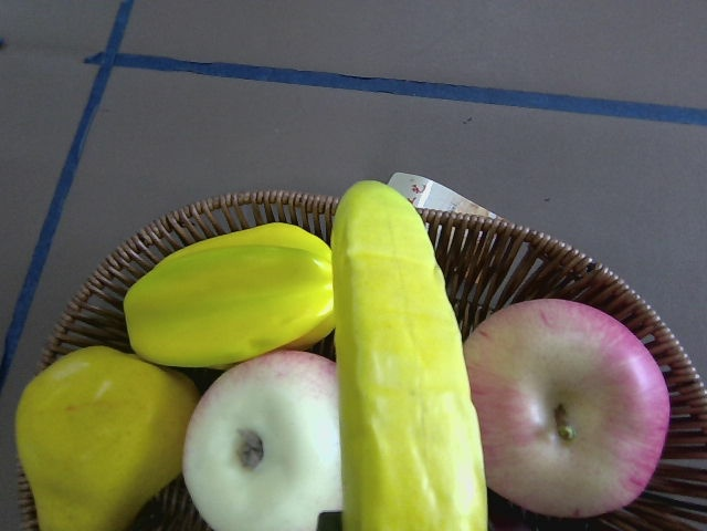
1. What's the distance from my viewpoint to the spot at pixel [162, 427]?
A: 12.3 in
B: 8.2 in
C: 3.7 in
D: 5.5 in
B
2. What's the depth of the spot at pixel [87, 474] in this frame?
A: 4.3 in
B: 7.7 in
B
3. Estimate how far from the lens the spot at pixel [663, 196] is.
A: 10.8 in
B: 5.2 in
A
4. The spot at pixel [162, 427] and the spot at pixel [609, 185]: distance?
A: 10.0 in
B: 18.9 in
A
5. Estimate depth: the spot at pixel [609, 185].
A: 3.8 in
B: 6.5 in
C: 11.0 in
C
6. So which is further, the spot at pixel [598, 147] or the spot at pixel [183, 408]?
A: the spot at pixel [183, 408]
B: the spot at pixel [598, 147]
B
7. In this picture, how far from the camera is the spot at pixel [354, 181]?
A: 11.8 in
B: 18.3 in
A
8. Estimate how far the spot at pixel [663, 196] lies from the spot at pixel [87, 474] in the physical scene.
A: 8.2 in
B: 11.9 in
B
